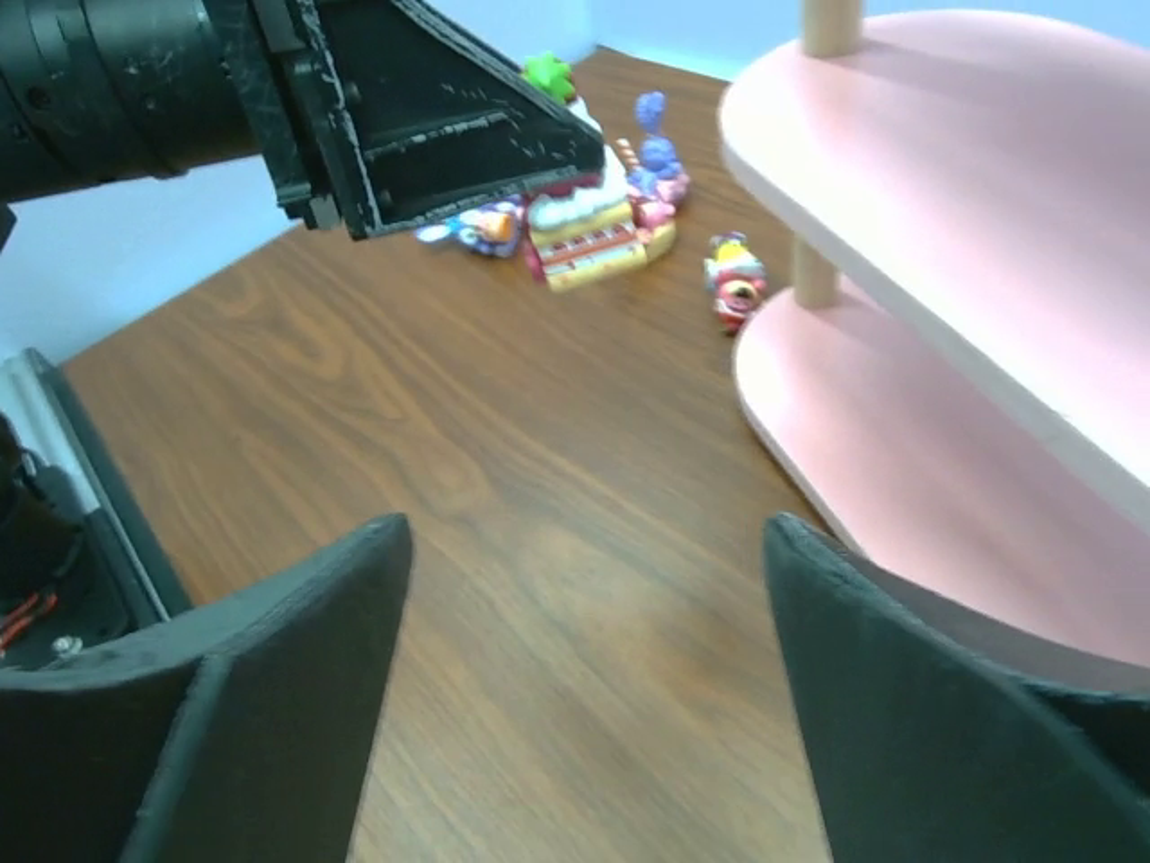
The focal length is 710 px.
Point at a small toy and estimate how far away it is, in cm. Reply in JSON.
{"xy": [732, 270], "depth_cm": 50.4}
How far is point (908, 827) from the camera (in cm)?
8.3
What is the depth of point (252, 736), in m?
0.08
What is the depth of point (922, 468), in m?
0.38
